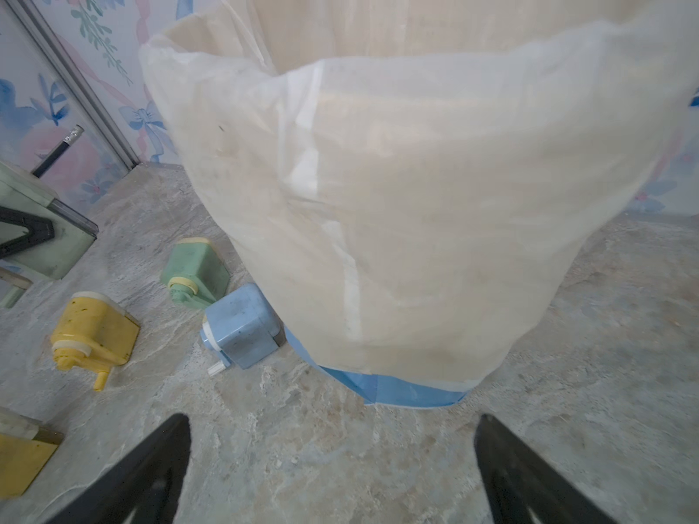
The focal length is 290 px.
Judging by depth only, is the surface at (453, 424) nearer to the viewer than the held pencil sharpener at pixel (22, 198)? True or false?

false

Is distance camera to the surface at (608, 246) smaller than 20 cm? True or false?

false

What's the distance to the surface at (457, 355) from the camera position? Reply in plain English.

Its depth is about 20.3 cm.

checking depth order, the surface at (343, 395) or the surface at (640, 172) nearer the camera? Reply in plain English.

Looks like the surface at (640, 172).

